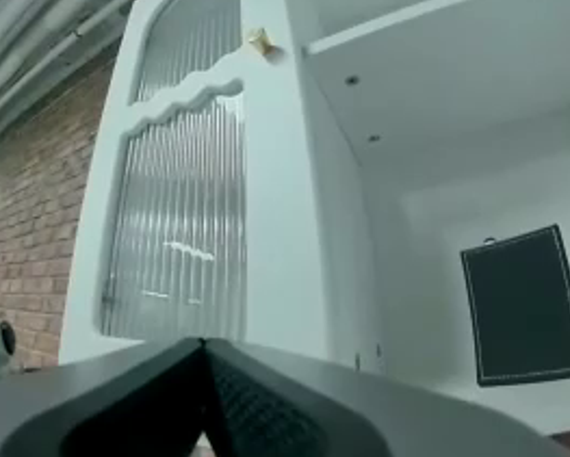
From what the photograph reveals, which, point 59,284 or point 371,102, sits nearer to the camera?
point 371,102

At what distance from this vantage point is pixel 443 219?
43.5 cm

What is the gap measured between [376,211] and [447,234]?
102 mm

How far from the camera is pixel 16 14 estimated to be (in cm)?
88.5

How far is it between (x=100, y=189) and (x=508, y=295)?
0.42 m

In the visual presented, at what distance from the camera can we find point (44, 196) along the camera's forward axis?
1038 mm

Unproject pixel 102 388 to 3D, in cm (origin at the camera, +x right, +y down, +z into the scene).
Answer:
(-4.1, 3.9, 6.6)

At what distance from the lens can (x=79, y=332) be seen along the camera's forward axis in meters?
0.30

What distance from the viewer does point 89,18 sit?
3.352 ft

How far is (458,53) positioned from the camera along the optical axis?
0.978ft

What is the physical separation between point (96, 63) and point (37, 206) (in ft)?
2.34

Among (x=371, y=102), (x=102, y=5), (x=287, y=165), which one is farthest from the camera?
(x=102, y=5)

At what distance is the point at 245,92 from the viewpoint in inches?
11.38

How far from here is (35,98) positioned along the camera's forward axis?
146.1 centimetres

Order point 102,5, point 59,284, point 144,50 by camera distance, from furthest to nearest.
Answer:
point 102,5 > point 59,284 > point 144,50

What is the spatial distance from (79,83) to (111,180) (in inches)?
51.11

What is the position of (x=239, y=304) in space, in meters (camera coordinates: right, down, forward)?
(-0.033, 0.058, 0.248)

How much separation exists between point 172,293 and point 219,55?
0.878ft

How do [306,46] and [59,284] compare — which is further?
[59,284]

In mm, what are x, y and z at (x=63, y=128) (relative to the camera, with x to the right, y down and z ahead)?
(-926, -411, 1132)

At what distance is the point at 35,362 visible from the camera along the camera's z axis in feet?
2.60

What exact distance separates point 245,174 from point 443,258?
0.30 meters

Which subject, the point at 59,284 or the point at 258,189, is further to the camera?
the point at 59,284
